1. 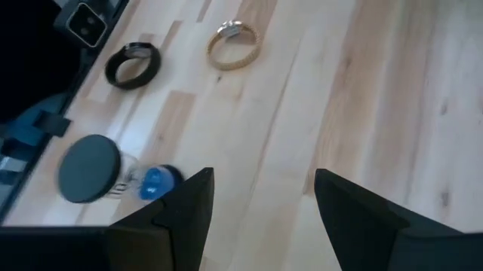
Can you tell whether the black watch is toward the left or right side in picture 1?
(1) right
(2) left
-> 2
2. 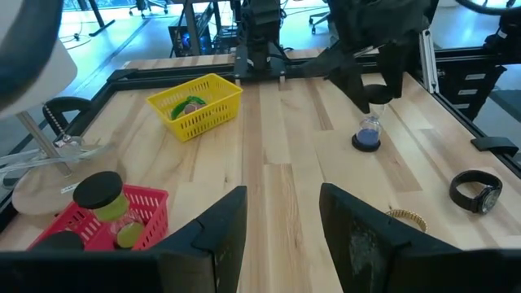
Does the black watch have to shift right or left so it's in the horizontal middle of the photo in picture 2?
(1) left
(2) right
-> 1
